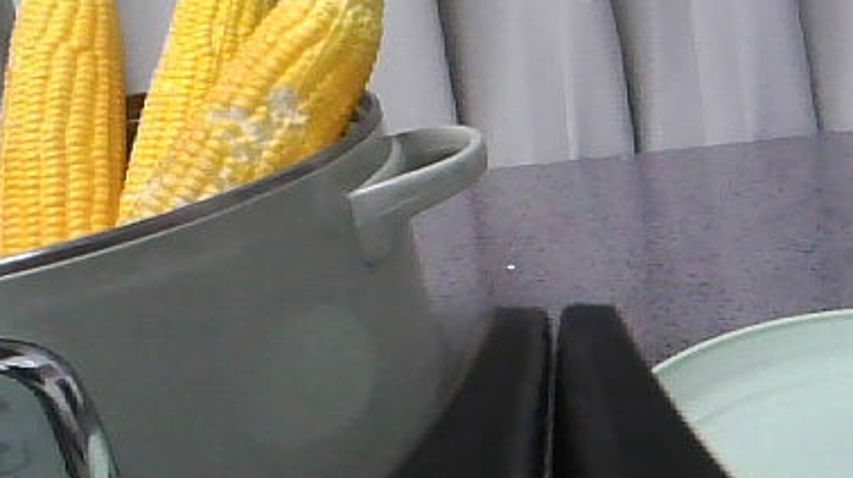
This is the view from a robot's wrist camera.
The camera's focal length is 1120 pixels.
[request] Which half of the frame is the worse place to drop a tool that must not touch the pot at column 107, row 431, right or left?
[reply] left
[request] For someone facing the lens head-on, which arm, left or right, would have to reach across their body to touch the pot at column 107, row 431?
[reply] left
